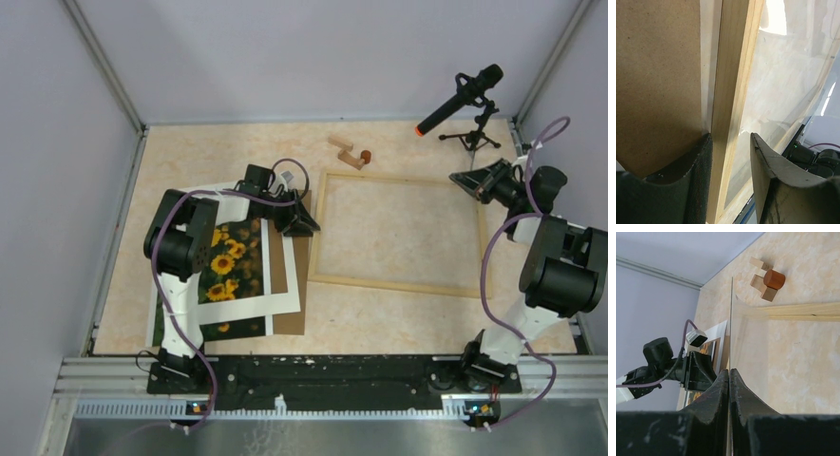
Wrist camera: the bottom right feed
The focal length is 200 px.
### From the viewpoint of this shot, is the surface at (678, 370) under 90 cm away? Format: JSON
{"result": true}

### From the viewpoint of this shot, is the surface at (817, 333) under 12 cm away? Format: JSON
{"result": false}

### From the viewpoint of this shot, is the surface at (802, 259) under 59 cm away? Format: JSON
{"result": true}

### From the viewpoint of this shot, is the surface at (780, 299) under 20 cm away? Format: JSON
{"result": false}

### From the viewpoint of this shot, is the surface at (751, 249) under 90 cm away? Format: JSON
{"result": true}

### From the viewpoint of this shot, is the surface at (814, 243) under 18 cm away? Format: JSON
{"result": false}

